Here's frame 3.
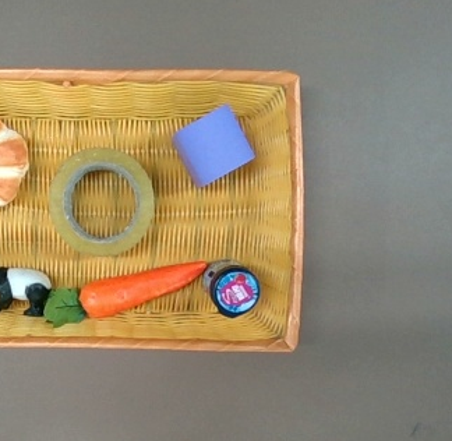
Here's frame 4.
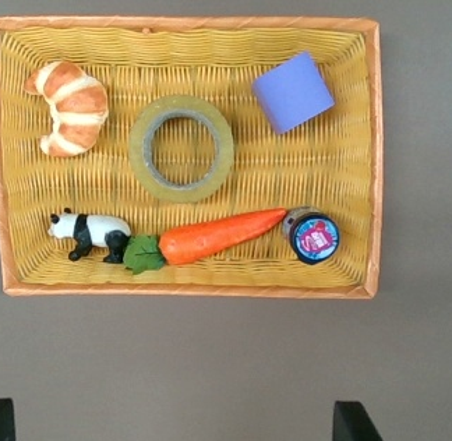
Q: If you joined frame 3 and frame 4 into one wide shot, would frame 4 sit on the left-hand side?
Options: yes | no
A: yes
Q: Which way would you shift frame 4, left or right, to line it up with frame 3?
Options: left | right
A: left
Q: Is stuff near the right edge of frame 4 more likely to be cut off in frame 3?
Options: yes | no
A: no
